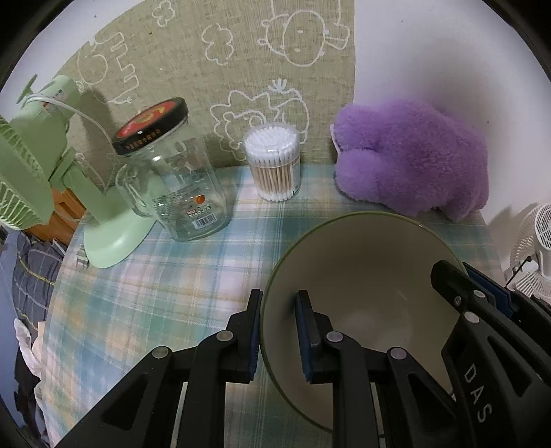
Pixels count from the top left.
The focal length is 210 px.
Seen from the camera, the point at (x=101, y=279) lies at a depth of 21 cm.
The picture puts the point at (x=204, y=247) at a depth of 22 cm.
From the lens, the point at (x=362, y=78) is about 17 cm away.
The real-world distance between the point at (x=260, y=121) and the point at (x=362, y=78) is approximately 14 cm.
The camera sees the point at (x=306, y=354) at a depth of 7 cm.
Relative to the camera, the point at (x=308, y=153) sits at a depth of 27 cm.
